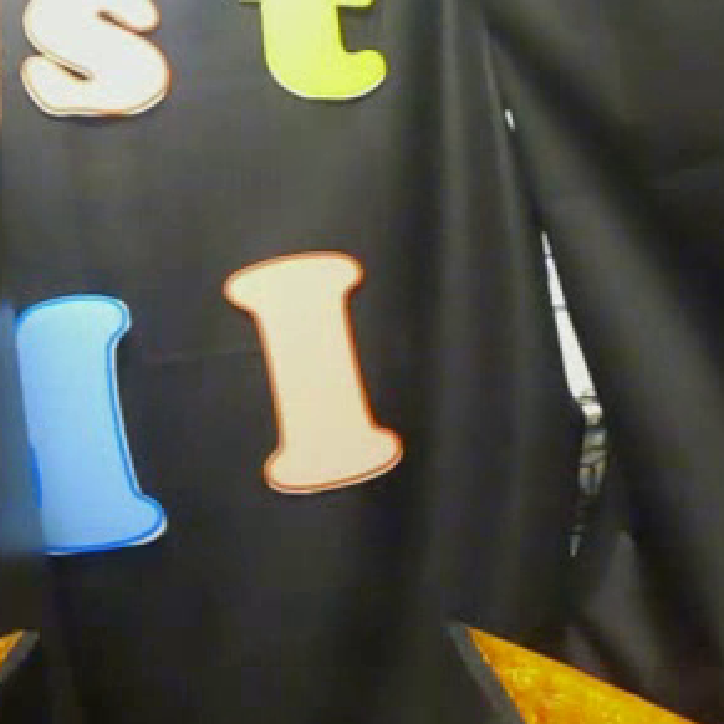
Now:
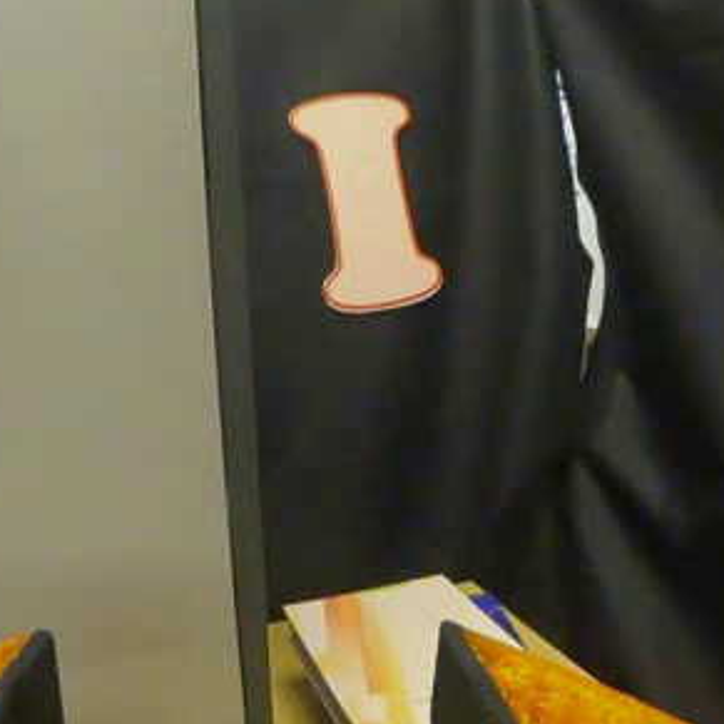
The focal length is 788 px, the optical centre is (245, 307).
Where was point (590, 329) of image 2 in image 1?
[585, 492]
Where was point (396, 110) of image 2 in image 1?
[347, 268]
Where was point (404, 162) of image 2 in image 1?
[356, 327]
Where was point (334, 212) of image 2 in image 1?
[275, 387]
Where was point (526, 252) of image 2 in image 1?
[504, 417]
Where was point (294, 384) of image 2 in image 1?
[233, 584]
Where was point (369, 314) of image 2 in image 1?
[316, 495]
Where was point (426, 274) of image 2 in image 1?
[384, 448]
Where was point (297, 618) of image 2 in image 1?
out of view
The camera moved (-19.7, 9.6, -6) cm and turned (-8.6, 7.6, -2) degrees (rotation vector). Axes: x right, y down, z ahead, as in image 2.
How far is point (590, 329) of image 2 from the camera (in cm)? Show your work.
In image 1: (585, 492)
Lens distortion: too large to triangulate
Depth by eye ≈ 108.5 cm
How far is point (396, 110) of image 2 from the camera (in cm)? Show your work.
In image 1: (347, 268)
Lens distortion: too large to triangulate
Depth by eye ≈ 101.8 cm
